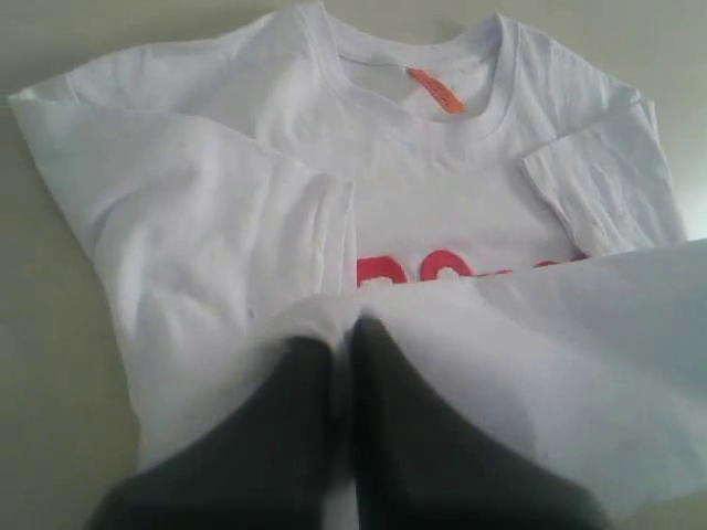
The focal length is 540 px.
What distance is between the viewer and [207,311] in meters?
0.263

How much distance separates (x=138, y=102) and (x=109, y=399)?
0.148 metres

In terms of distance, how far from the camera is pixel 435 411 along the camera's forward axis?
8.4 centimetres

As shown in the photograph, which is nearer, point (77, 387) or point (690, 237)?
point (77, 387)

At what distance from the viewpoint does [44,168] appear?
0.252 meters

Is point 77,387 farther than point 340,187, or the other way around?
point 340,187

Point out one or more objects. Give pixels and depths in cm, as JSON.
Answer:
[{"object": "T-shirt", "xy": [222, 232], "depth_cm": 27.9}]

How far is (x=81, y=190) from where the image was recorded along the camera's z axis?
0.840 ft

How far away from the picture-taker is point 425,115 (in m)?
0.369

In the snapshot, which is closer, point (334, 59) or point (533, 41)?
point (334, 59)

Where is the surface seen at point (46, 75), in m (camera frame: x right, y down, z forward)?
(-0.148, -0.080, 0.268)

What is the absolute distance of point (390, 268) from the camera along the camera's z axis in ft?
1.042

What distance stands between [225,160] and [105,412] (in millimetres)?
135

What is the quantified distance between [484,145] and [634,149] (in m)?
0.160

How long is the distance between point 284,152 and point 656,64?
0.415 m

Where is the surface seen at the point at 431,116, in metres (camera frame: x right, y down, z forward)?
(0.055, -0.085, 0.371)

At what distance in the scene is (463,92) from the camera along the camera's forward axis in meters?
0.393

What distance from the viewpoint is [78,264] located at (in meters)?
0.246
